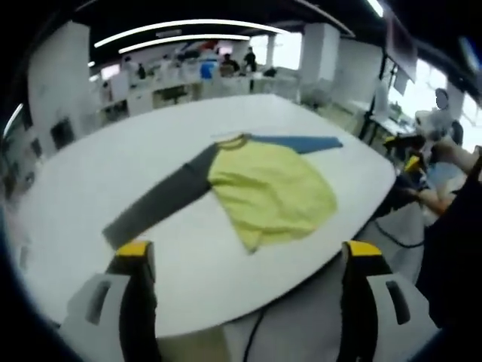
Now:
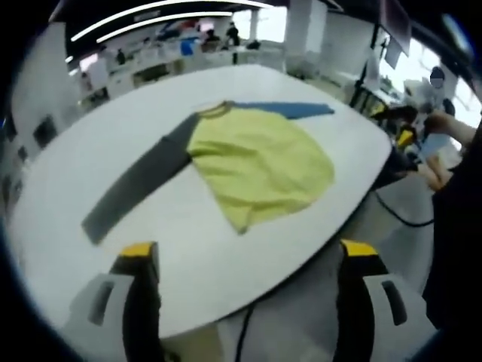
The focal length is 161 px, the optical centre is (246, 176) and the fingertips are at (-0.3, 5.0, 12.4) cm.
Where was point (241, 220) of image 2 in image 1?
[252, 242]
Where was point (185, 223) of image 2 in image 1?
[203, 241]
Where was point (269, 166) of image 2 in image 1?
[279, 197]
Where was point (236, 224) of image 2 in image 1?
[248, 245]
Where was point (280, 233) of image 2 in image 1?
[285, 254]
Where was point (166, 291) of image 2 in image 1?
[173, 296]
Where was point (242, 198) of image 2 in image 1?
[254, 224]
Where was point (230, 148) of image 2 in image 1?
[246, 179]
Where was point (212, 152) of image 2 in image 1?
[229, 183]
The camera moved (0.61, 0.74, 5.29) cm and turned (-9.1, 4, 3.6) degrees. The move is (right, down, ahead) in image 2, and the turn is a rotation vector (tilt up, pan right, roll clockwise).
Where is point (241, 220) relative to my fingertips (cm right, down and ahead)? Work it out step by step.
In image 1: (252, 242)
Lens distortion: small
Corrected for the turn = (252, 242) rotated by (9.1, -4, -3.6) degrees = (244, 214)
Parallax in y = 214 - 220 = -6 px, too small to triangulate
Estimated depth ~ 26.3 cm
Right of the camera ~ -0.9 cm
Down from the camera ~ 7.4 cm
Offset = (right, down, depth) - fingertips = (-0.9, 7.4, 26.3) - (-0.3, 5.0, 12.4) = (-0.6, 2.4, 13.9) cm
Would closing now pinch that exact spot? no
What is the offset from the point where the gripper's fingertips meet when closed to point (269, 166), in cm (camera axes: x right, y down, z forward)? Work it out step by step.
In image 1: (279, 197)
Lens distortion: small
Corrected for the turn = (279, 197) rotated by (9.1, -4, -3.6) degrees = (268, 170)
Parallax in y = 170 - 166 = 4 px, too small to triangulate
Estimated depth ~ 34.2 cm
Right of the camera = (x - centre x) * depth / focal length = (269 - 246) * 34.2 / 161 = 4.9 cm
Down from the camera = (y - centre y) * depth / focal length = (166 - 176) * 34.2 / 161 = -2.1 cm
Offset = (right, down, depth) - fingertips = (4.9, -2.1, 34.2) - (-0.3, 5.0, 12.4) = (5.2, -7.1, 21.8) cm
Would closing now pinch that exact spot? no
